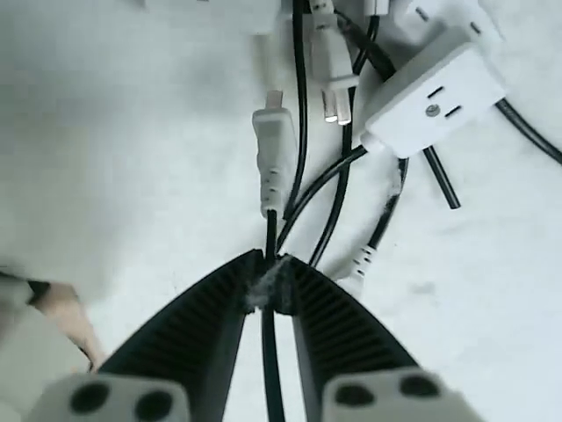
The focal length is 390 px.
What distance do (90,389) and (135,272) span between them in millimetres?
123

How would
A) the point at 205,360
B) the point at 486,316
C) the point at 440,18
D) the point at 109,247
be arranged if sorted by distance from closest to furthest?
1. the point at 205,360
2. the point at 440,18
3. the point at 109,247
4. the point at 486,316

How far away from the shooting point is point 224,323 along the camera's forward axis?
99 mm

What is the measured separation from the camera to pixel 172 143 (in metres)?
0.172

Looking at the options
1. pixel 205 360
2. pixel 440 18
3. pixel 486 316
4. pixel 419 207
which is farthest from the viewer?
pixel 486 316

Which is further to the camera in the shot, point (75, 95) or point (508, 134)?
point (508, 134)

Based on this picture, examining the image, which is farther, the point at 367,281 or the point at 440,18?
the point at 367,281

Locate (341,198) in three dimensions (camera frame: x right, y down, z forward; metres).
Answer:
(0.025, -0.006, 0.190)

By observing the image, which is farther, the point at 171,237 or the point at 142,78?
the point at 171,237

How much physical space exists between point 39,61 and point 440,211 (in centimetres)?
19.2

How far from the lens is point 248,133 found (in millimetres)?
177

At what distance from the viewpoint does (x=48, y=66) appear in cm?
15.5

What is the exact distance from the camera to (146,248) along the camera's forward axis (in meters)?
0.187

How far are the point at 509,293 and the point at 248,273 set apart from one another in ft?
0.605

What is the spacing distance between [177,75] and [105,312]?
0.118m

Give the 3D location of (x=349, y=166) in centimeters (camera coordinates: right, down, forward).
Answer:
(2.9, -2.1, 18.9)

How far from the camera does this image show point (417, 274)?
218 millimetres

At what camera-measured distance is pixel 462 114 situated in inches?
6.34

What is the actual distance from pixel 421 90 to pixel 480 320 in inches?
6.02

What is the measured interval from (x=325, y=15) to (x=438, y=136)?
68 mm

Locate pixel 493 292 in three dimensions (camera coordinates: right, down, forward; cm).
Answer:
(11.9, 4.7, 23.1)

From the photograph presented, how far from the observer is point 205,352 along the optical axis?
0.289 feet

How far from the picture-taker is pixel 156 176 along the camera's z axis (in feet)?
0.578
